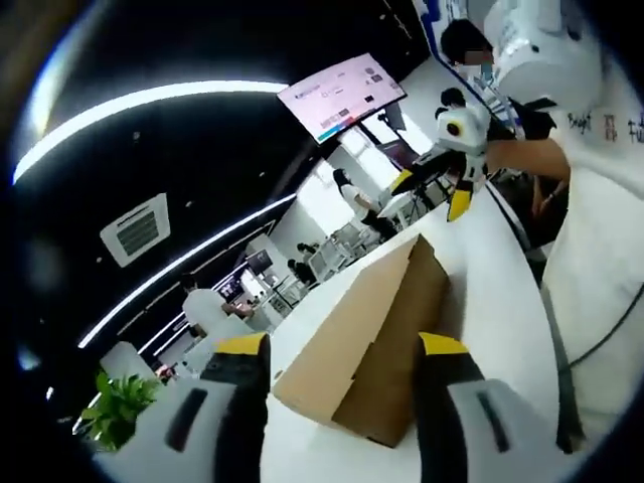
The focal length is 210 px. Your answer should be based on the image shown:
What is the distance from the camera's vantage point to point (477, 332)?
0.19m

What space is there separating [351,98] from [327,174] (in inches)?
188.79

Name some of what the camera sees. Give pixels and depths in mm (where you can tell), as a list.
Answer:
- dark cable [603, 339]
- white table [483, 293]: 233 mm
- closed brown cardboard shoe box [367, 337]: 195 mm

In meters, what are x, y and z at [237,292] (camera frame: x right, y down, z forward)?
(-1.729, 0.821, 3.334)

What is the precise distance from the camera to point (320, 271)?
11.030 ft

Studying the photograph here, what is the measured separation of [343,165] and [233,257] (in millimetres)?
3956

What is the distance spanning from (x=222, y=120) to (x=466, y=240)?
8.796 ft

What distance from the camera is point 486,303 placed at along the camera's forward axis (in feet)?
0.71

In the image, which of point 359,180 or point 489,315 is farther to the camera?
point 359,180

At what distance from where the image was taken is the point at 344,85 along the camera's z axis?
0.85 metres

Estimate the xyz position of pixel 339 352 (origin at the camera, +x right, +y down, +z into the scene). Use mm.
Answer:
(2, 116, 208)

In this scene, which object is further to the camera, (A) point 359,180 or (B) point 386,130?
(A) point 359,180

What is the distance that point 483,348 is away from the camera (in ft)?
0.54

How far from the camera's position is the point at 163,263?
112.27 inches

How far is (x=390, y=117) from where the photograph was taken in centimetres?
148.2

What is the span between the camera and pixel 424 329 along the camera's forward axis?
232 millimetres

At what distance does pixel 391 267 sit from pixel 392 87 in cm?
110.8

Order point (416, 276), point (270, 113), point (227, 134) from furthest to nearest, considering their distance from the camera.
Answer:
point (270, 113), point (227, 134), point (416, 276)
